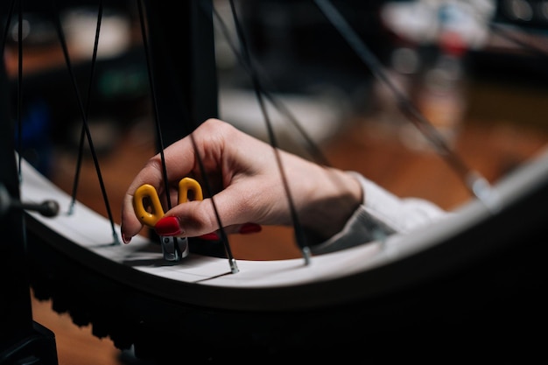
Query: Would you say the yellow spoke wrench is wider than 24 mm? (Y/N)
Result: Y
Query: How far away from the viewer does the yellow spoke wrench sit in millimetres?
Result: 529 mm
